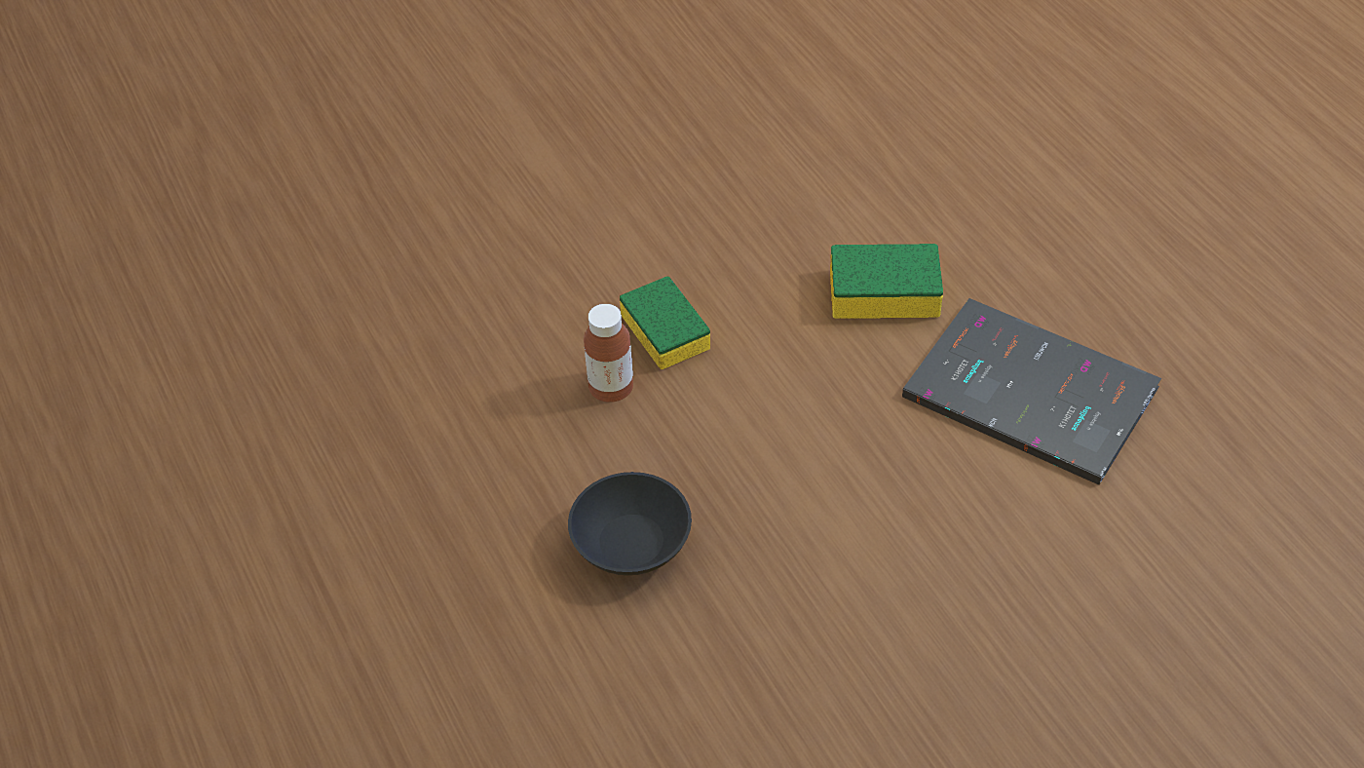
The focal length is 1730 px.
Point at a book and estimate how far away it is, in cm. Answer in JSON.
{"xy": [1033, 390], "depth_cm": 162.7}
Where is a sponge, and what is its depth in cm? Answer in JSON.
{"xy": [886, 281], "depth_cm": 169.2}
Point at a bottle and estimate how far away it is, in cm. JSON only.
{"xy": [608, 355], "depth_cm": 159.8}
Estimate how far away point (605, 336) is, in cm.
158.9
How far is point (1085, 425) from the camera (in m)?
1.597
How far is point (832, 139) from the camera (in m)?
1.884
